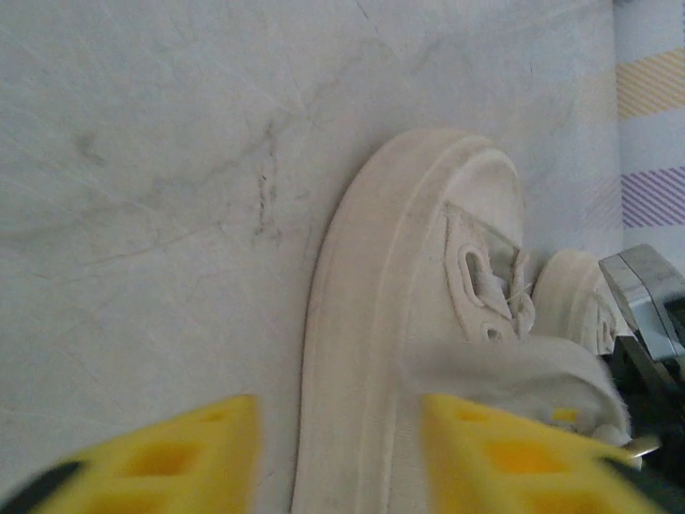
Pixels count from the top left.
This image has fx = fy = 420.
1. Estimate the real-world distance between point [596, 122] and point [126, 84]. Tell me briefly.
The distance of point [596, 122] from point [126, 84] is about 57.1cm.
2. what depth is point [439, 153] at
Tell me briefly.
The depth of point [439, 153] is 17.0cm.
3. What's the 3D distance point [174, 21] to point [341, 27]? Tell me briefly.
The estimated distance from point [341, 27] to point [174, 21] is 8.1cm.
